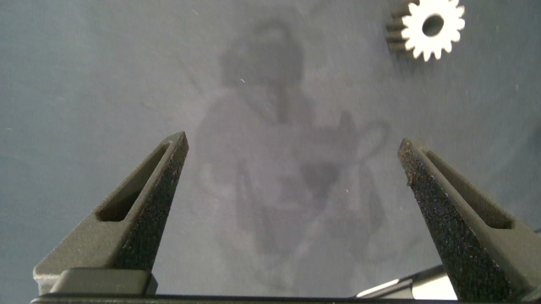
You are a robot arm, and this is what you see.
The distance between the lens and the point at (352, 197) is 9.9 inches.
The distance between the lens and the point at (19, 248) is 10.0 inches.
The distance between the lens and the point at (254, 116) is 8.7 inches.
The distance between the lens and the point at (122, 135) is 8.7 inches.
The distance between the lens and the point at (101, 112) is 8.4 inches.
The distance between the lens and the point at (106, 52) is 7.8 inches.
